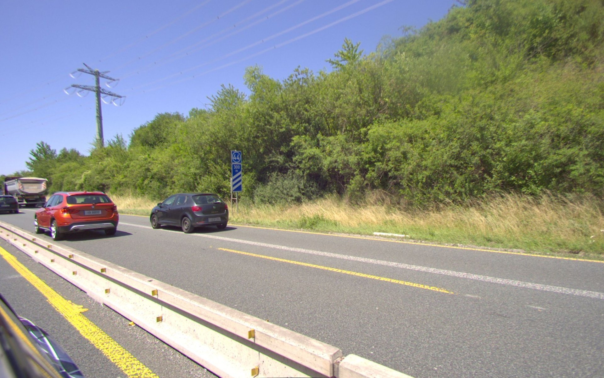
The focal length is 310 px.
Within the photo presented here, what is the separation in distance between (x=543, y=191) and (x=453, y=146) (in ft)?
9.98

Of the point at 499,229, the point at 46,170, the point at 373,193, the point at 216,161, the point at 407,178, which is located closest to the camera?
the point at 499,229

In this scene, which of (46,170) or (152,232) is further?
(46,170)

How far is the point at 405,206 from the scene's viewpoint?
1282 cm

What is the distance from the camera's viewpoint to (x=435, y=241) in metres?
8.91

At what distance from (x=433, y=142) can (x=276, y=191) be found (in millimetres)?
8659

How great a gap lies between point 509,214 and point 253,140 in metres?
12.7

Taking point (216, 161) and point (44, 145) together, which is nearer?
point (216, 161)

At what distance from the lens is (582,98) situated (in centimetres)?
1015

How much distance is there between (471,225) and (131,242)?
10.4 meters

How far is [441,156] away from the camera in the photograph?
11703mm

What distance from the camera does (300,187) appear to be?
668 inches

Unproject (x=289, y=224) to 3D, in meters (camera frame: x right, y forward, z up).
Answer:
(-0.32, 12.92, -1.44)

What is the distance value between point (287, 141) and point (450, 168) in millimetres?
9023

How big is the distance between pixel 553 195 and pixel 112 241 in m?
13.7

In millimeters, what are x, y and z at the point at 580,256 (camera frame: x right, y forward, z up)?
(5979, 6635, -1403)

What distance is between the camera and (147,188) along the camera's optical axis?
29.8 meters

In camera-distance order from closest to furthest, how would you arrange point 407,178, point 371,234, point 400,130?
point 371,234 → point 407,178 → point 400,130

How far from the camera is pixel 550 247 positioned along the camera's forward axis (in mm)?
7506

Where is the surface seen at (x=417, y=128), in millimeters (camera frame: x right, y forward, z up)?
(4774, 12412, 2296)

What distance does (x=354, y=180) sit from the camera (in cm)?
1616

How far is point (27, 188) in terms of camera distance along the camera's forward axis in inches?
1258
